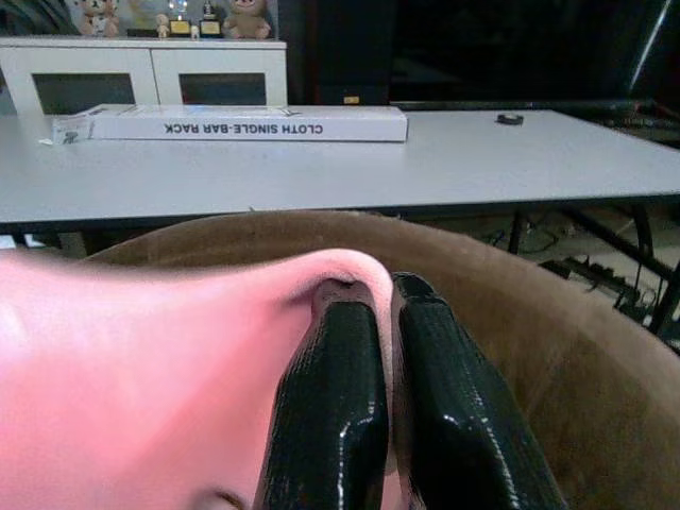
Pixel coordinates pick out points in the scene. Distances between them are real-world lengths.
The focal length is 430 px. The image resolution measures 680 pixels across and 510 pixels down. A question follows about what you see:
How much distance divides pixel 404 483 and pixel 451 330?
0.95 inches

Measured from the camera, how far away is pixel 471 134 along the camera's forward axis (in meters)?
0.975

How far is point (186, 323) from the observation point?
0.375ft

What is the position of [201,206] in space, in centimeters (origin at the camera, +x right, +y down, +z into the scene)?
(-19.2, -6.0, 59.2)

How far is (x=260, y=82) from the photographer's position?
115.3 cm

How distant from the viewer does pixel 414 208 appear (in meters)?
0.616

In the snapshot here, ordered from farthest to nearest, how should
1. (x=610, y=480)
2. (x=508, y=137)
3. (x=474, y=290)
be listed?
(x=508, y=137), (x=474, y=290), (x=610, y=480)

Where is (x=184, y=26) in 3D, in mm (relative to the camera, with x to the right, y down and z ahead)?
(-460, -661, 1261)

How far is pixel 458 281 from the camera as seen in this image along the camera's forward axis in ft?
1.531

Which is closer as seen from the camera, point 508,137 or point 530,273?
point 530,273

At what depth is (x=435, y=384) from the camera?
0.200 feet

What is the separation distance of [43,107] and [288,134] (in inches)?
26.77

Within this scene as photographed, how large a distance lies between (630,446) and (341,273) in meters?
0.405

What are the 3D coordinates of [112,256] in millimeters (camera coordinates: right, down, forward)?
(-271, 8, 509)

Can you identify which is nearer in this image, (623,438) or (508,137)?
(623,438)

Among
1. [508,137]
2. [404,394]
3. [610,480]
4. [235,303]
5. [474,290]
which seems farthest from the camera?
[508,137]

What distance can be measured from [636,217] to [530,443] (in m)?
1.015

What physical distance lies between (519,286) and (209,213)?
39.3 cm

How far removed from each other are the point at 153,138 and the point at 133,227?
39.1 centimetres

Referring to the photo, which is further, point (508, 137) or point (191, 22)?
point (191, 22)

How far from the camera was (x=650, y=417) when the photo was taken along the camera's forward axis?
14.48 inches

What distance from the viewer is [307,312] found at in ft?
0.314

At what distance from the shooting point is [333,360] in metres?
0.063
